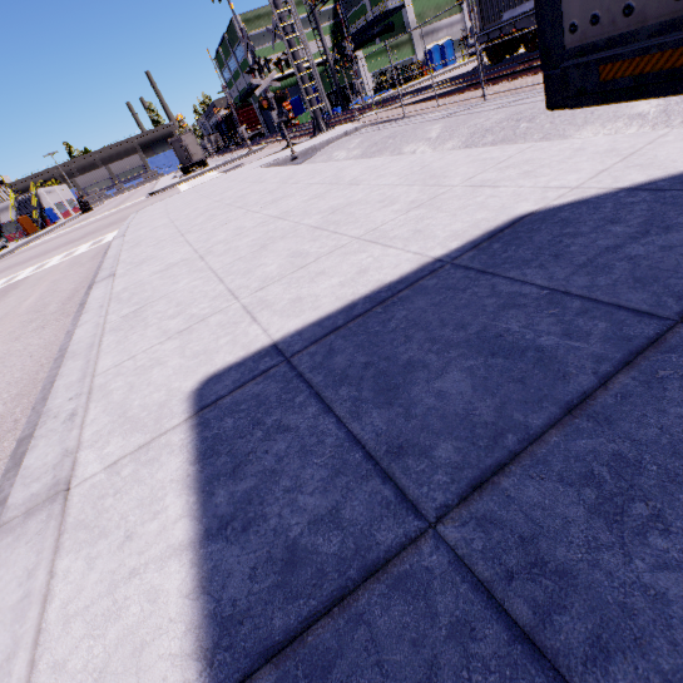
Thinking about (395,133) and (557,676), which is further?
(395,133)

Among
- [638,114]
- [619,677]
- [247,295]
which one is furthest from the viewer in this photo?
[638,114]

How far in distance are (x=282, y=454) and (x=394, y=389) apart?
56 centimetres

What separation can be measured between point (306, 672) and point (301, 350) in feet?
5.15

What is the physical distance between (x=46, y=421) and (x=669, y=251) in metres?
3.83

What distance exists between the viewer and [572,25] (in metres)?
1.06

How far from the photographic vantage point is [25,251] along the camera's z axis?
28064 mm

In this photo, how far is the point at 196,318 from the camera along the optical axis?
3526mm

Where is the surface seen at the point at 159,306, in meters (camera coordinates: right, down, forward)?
(-1.88, -0.37, 4.25)

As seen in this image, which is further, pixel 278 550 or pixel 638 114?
pixel 638 114

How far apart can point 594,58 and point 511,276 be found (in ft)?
4.25

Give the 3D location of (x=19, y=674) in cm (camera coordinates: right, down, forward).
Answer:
(-99, 102, 133)

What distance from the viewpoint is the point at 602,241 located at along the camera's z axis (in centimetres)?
218

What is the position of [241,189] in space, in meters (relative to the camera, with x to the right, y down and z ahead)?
(-2.71, -4.15, 10.90)

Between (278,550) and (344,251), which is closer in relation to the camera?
(278,550)

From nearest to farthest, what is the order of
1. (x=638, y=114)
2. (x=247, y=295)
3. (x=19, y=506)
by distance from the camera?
(x=19, y=506) → (x=247, y=295) → (x=638, y=114)

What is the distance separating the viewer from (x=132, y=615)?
54.0 inches

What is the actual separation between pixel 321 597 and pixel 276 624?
14 cm

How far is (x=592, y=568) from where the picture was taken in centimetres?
98

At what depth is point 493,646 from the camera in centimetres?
94

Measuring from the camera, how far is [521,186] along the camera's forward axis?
3.37m

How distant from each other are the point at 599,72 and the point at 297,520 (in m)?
1.64

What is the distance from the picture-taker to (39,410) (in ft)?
11.8
